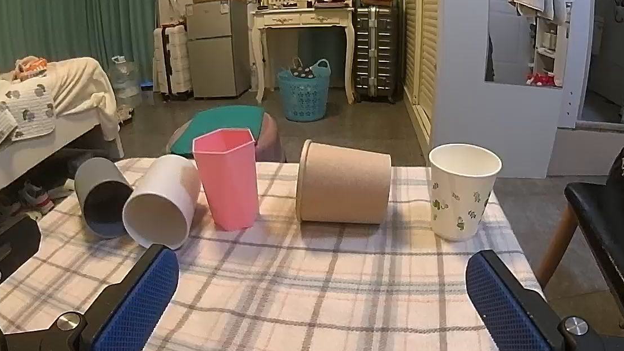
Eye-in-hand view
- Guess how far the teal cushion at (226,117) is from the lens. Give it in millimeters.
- Somewhere near 839mm.
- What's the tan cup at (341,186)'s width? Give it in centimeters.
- It's about 8.7cm across.
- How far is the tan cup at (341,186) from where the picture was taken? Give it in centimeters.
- 32.7cm.
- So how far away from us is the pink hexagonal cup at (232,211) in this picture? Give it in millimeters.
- It's roughly 347mm from the lens.
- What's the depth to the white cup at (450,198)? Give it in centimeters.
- 30.8cm from the camera.
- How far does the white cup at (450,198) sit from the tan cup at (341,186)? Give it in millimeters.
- Just about 105mm.
